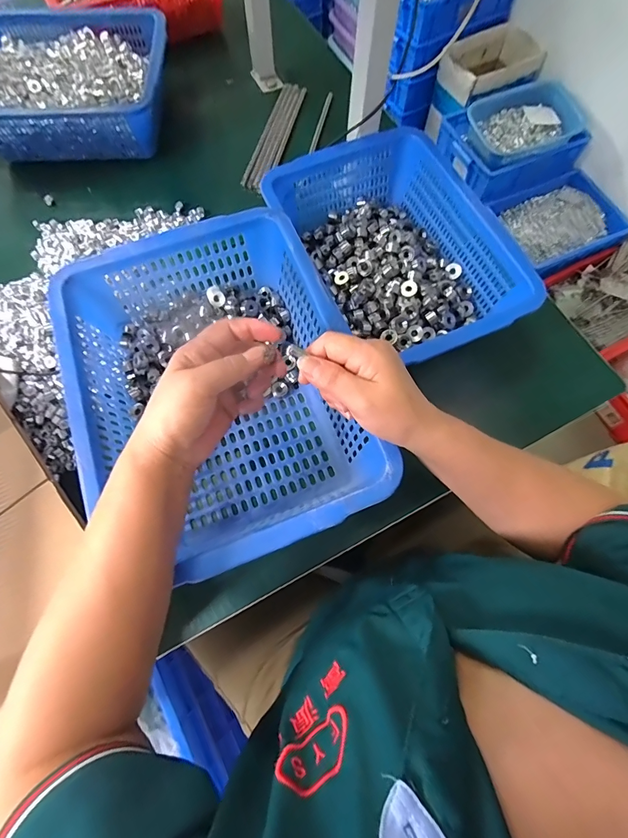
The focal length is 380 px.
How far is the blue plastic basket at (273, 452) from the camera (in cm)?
42.1
